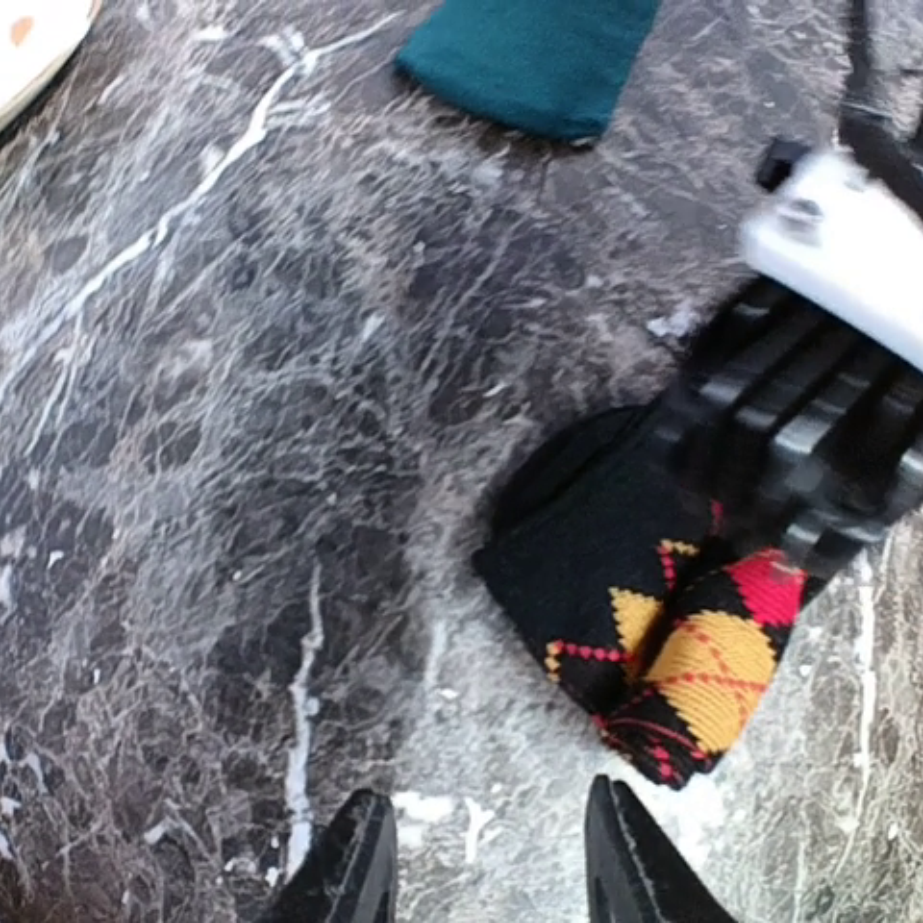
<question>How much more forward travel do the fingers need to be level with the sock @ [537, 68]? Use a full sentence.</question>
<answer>Measured along the approach axis, the fingertips are short of the sock @ [537, 68] by 19.8 centimetres.</answer>
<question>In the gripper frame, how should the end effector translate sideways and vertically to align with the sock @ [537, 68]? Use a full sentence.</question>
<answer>The alignment correction needed for the sock @ [537, 68] in the gripper frame is 2.1 centimetres to the right and 13.3 centimetres up.</answer>
